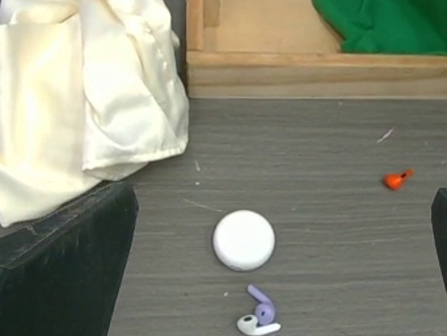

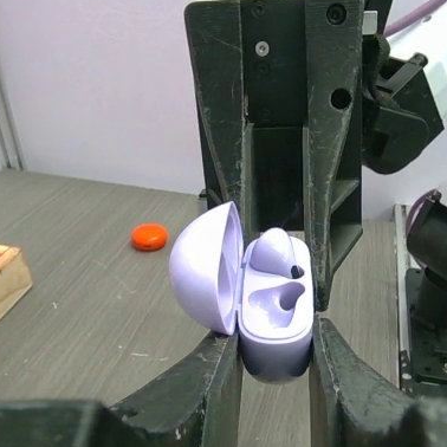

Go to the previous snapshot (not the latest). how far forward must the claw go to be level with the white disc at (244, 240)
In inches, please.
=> 4.5
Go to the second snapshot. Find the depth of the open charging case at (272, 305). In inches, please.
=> 5.1
